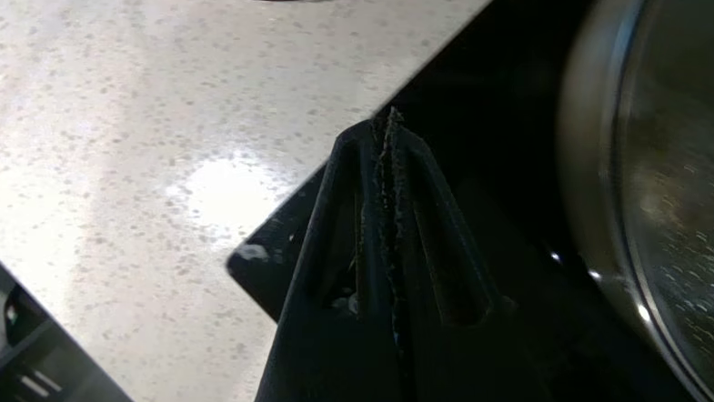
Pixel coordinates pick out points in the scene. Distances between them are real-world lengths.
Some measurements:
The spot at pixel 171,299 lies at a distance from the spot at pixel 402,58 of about 189 millimeters.
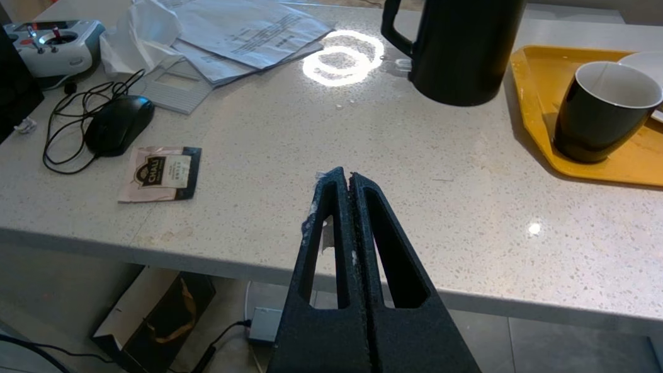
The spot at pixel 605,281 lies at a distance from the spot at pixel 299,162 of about 361 millimeters.
